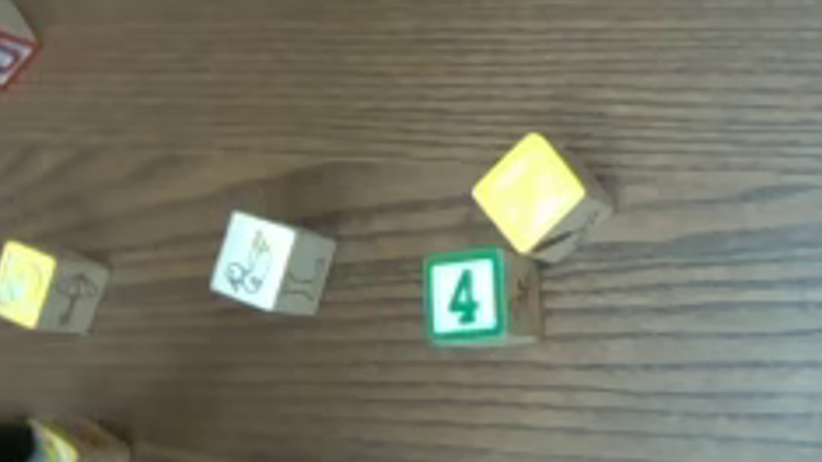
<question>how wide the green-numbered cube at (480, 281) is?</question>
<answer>About 3.1 centimetres.</answer>
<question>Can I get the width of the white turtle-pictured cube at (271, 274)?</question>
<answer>About 3.9 centimetres.</answer>
